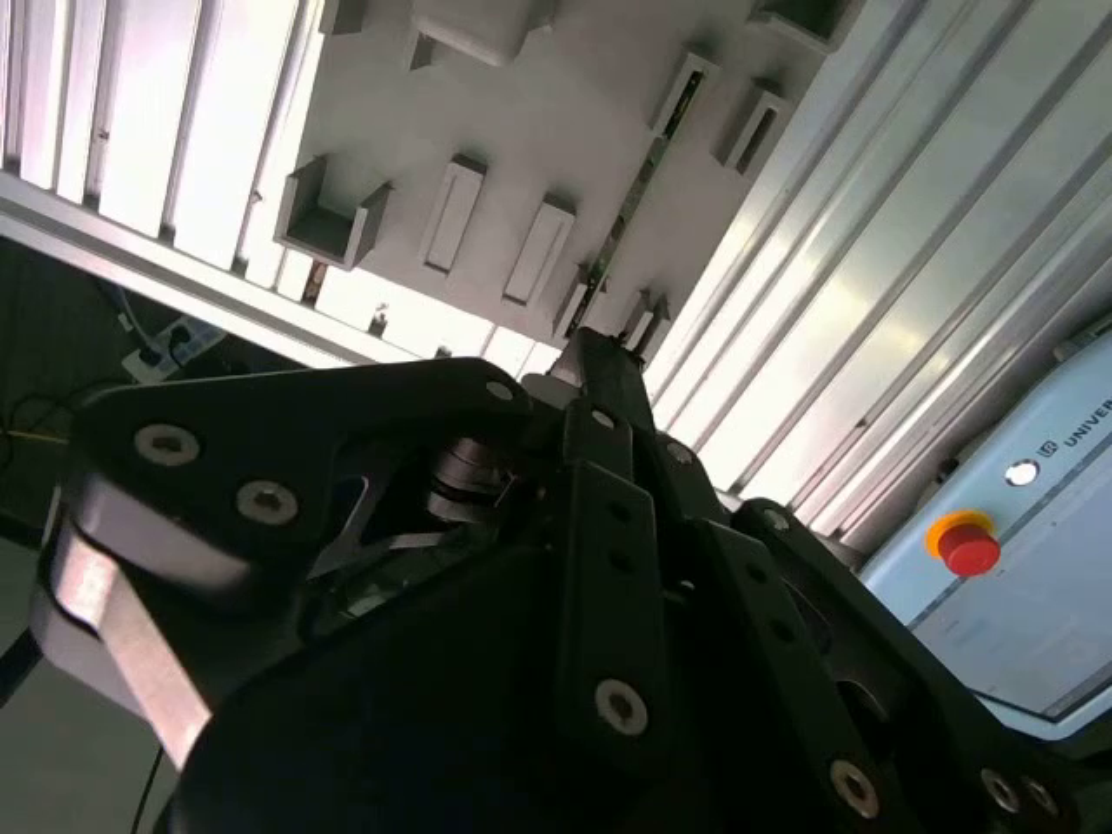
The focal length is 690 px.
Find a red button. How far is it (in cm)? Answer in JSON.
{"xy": [966, 548], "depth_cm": 37.3}
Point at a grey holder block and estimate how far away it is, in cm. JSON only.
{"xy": [767, 112], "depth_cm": 29.9}
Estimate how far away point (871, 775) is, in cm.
6.8
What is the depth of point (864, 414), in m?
0.404
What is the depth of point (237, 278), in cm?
37.4
